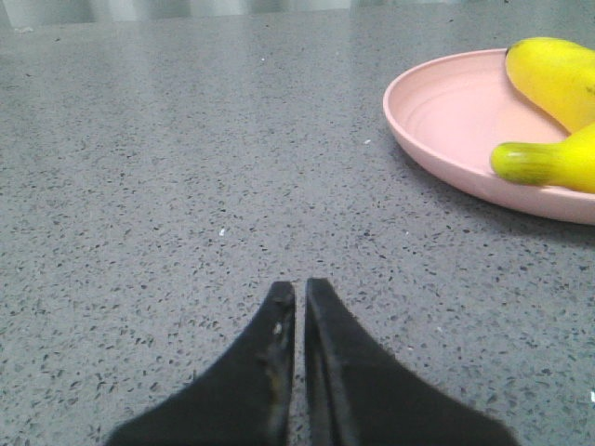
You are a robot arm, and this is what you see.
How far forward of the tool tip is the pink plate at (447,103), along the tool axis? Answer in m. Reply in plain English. That'd be 0.219m.
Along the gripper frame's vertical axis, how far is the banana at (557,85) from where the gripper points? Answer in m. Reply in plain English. You'd move 0.043m up.
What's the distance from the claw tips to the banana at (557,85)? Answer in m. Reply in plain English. It's 0.233m.
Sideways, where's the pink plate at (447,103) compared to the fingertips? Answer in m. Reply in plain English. Looks like 0.105m right.
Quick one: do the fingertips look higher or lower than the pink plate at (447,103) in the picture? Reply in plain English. In the picture, the fingertips appear lower than the pink plate at (447,103).
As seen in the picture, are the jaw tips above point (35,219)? No.
